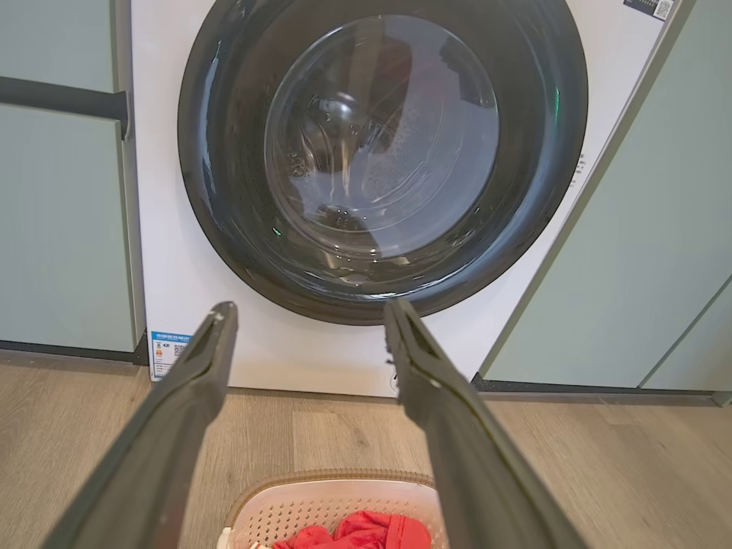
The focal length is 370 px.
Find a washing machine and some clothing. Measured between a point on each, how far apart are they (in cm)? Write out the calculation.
Washing machine: at (371, 134), depth ≈ 48.8 cm
Clothing: at (368, 531), depth ≈ 46.7 cm
Offset in the image plane ≈ 50.9 cm
Depth offset = 48.8 − 46.7 = 2.1 cm
Straight-line distance = √(offset in the image plane² + depth offset²) = √(50.9² + 2.1²) = 50.9 cm
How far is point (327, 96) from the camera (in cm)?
45.4
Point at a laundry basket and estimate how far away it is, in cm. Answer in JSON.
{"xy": [300, 500], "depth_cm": 46.2}
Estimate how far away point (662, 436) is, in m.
0.835
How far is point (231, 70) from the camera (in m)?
0.396
